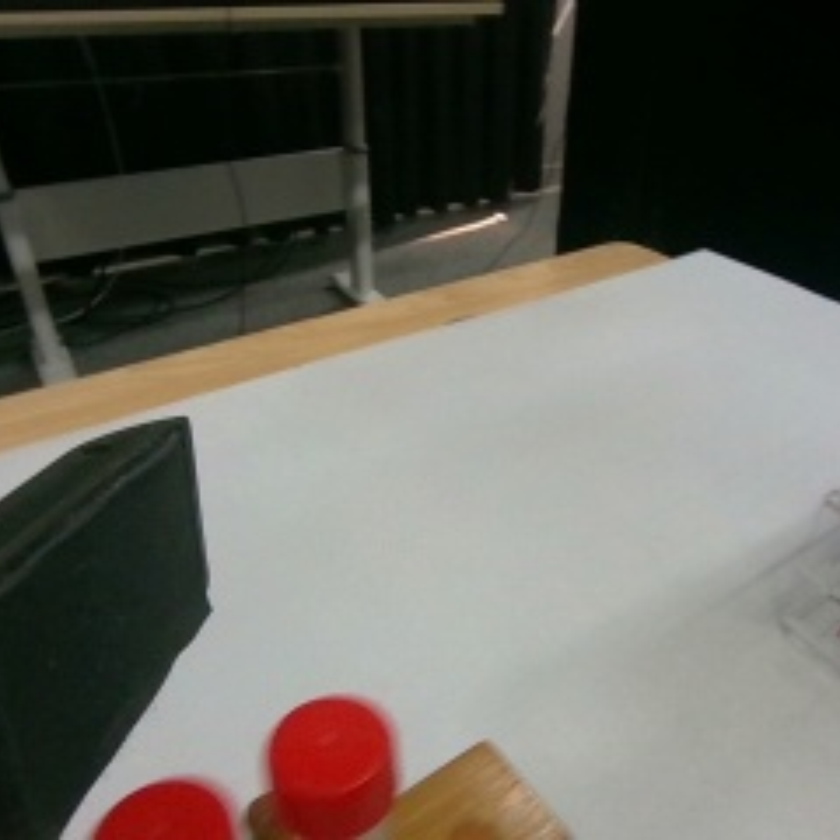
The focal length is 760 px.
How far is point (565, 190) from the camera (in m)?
1.646
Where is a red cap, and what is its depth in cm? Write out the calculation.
Pixel: (330, 750)
Opposite edges: (271, 768), (393, 768)
Apparent size = 393 - 271 = 122 px
Actual size ≈ 1.9 cm
Depth = focal length * actual size / apparent size = 760 * 1.9 / 122 = 11.8 cm
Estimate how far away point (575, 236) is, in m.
1.668
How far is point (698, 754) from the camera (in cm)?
26.9
